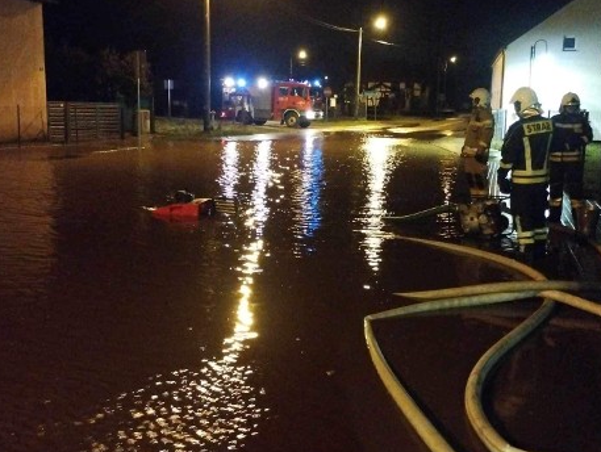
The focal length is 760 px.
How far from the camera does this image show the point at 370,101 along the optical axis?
57.8 metres

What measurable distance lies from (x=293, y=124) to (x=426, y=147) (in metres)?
20.0

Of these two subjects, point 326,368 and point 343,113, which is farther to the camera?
point 343,113

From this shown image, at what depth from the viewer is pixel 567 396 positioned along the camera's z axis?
15.4ft

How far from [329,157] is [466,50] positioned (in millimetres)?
52157

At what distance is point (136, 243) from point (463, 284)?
402cm

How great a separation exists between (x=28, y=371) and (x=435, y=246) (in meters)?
5.35

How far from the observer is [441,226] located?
35.0ft

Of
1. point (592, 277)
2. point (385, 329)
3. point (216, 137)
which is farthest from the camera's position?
point (216, 137)

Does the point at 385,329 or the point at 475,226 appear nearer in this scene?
the point at 385,329

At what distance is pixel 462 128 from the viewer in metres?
44.4

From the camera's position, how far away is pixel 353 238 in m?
9.69

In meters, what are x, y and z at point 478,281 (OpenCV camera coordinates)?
(1.76, 0.55, 7.52)

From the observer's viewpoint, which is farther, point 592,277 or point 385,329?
point 592,277

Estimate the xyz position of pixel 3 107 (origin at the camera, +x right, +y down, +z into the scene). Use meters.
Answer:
(-10.26, -4.12, 26.52)

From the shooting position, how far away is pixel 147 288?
7184mm

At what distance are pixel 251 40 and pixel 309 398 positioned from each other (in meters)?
63.3

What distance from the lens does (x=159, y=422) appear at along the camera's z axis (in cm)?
431

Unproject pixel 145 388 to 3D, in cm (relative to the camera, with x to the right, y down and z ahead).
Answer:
(-97, 101, 479)

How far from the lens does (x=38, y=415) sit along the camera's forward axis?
4.38 metres

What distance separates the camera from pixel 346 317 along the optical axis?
6.31 metres

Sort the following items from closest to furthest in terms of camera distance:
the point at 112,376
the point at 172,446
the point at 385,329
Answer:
the point at 172,446, the point at 112,376, the point at 385,329

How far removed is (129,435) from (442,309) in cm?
320
